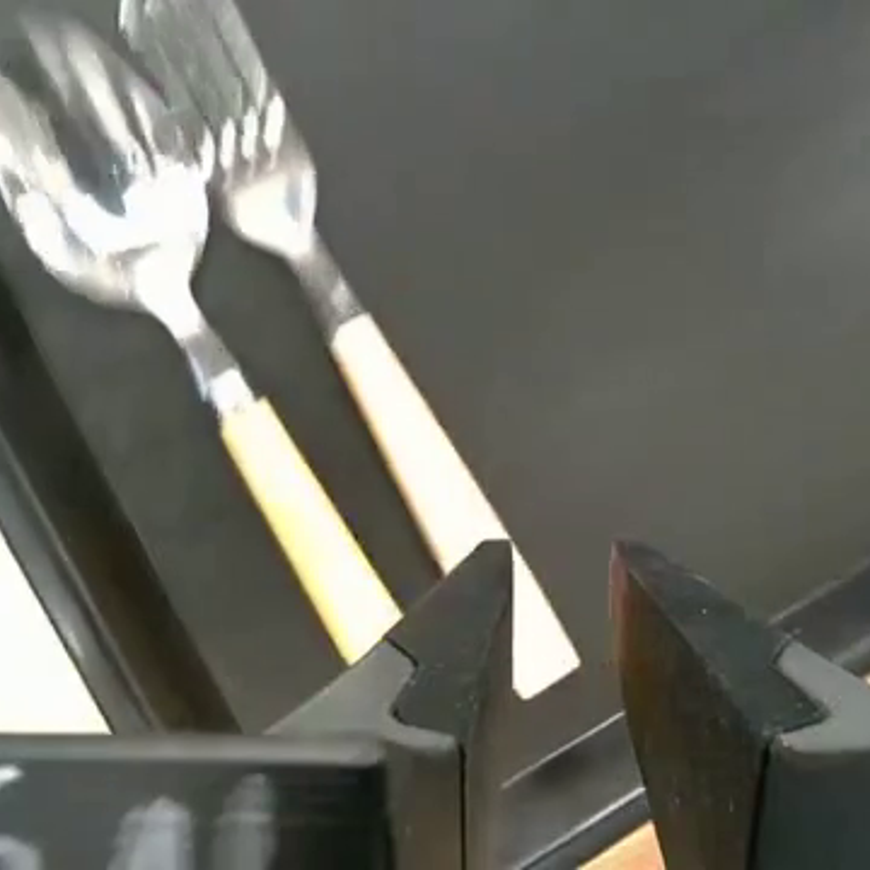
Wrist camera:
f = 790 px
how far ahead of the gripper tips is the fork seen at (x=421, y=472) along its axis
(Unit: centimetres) I'd say 9.7 cm.
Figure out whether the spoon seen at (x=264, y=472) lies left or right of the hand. Left, I think.
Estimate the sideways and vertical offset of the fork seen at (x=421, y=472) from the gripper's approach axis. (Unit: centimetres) Shift 3.1 cm left and 2.4 cm down.
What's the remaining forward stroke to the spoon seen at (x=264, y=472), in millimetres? Looks like 87 mm.
